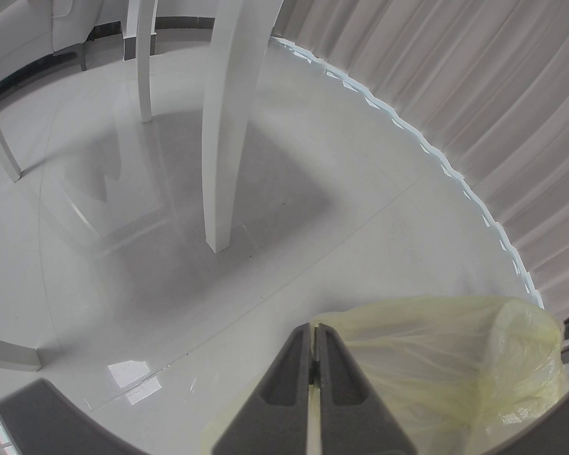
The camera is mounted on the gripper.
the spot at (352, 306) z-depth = 30 centimetres
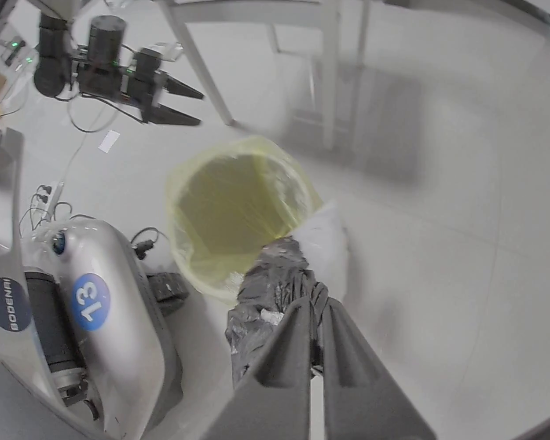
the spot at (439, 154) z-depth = 51 centimetres
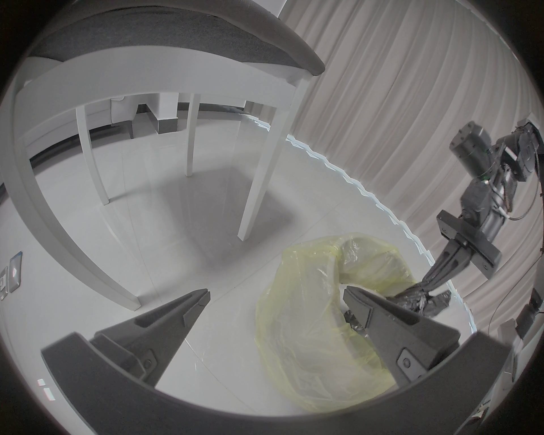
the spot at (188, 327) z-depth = 6 centimetres
